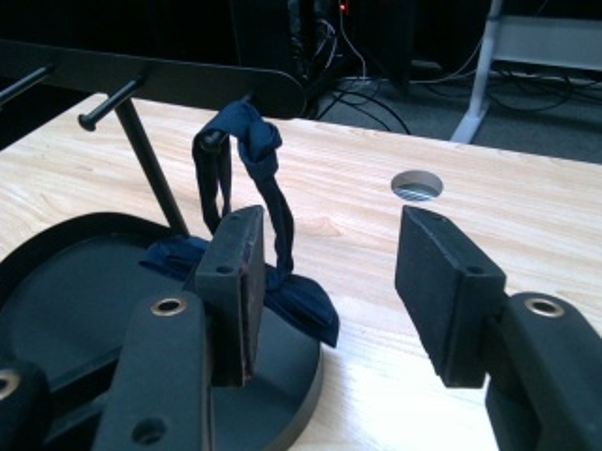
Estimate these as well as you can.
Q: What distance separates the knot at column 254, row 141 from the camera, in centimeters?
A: The knot at column 254, row 141 sits about 16.8 cm away.
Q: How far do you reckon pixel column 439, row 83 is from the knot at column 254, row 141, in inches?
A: roughly 76.0 in
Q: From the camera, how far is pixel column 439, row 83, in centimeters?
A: Roughly 187.7 cm from the viewpoint.
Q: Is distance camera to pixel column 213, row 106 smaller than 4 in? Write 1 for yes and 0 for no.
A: 0
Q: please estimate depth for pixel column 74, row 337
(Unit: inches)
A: Looks like 12.6 in.
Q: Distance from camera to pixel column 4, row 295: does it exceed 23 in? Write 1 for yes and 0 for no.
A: 0
